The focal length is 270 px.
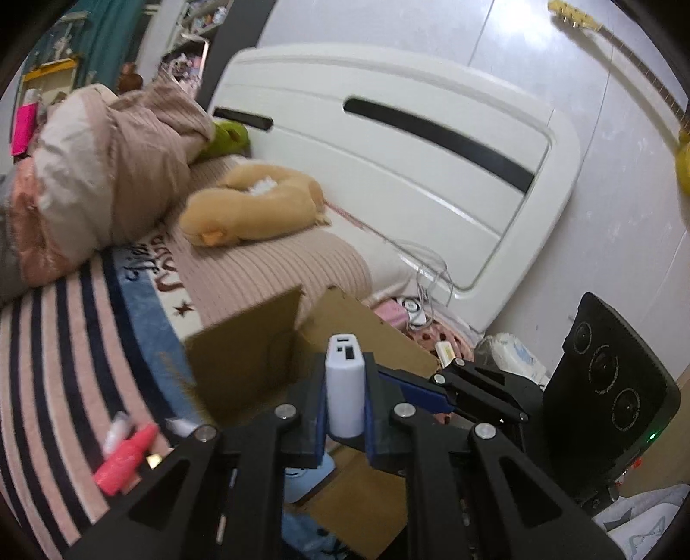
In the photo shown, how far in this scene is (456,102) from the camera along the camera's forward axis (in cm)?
45.6

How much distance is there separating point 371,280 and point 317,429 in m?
0.416

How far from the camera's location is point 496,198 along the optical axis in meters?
0.474

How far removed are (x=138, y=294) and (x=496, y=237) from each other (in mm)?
731

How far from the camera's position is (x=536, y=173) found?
40.6cm

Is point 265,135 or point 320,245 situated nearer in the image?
point 320,245

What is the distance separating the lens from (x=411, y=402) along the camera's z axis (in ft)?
0.419

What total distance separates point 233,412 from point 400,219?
538 millimetres

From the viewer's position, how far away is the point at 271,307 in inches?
9.40

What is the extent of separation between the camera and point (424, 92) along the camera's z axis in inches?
19.21

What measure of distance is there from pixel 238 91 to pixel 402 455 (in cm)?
130.6

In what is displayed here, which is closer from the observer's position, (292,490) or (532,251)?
(292,490)

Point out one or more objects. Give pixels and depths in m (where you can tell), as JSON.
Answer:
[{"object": "open cardboard box", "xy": [246, 349], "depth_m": 0.244}, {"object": "white power bank", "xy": [344, 388], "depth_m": 0.093}, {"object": "striped blanket", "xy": [56, 345]}, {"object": "pink bottle", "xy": [123, 459]}]

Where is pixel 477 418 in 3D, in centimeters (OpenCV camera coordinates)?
(7.9, 7.6, 12.9)

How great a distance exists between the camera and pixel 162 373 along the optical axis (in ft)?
0.985

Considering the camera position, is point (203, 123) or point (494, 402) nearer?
point (494, 402)

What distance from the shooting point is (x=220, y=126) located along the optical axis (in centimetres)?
62.8

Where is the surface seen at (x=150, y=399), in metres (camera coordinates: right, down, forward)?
(-0.260, 0.145, 0.263)
